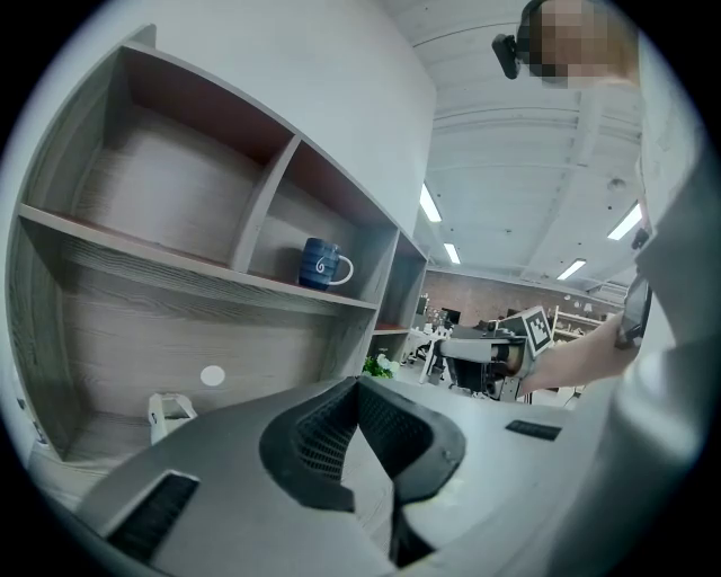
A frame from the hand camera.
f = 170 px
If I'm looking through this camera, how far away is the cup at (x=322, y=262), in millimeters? Roughly 311 millimeters
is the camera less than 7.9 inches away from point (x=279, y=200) Nope
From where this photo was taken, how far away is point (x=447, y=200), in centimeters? Roughly 241.4 centimeters
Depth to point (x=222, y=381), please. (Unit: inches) Roughly 10.9 inches
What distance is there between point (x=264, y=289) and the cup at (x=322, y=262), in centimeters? Roughly 13.3 centimeters
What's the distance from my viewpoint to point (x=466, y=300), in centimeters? Roughly 410.4 centimeters
